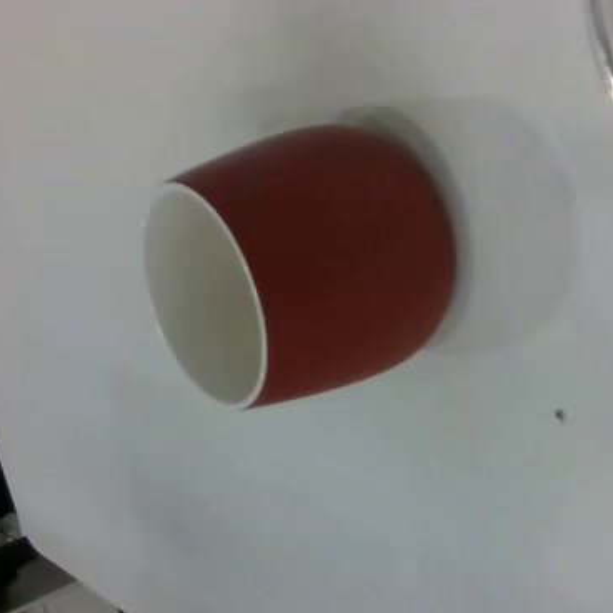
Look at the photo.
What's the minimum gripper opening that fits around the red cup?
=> 4.4 in
